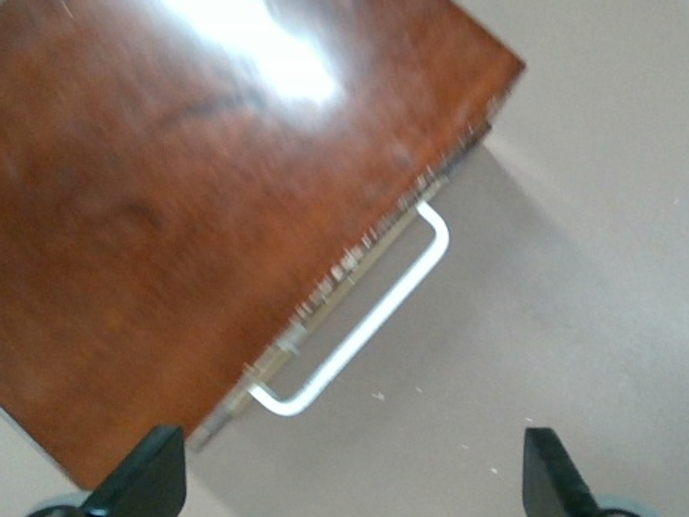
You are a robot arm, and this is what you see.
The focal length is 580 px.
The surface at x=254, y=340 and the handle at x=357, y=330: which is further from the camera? handle at x=357, y=330
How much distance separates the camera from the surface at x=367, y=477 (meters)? 0.527
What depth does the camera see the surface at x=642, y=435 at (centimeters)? 49.8
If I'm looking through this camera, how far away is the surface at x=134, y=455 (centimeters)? 14.2
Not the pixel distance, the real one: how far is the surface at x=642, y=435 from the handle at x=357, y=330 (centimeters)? 27.1
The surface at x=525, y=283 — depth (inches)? 20.2
